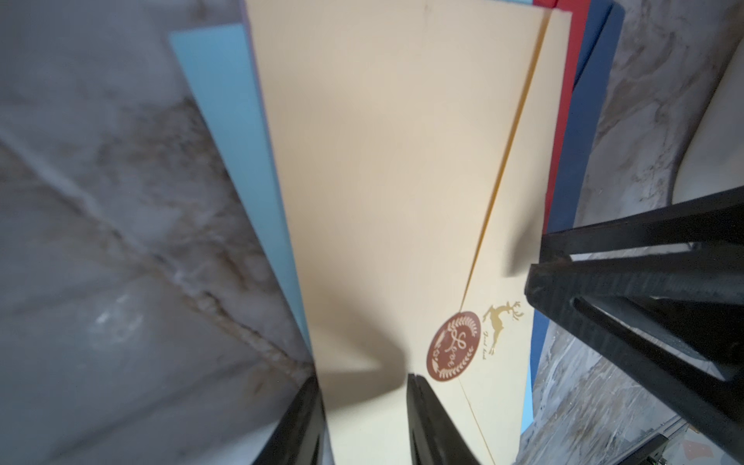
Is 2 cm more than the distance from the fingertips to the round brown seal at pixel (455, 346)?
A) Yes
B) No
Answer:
B)
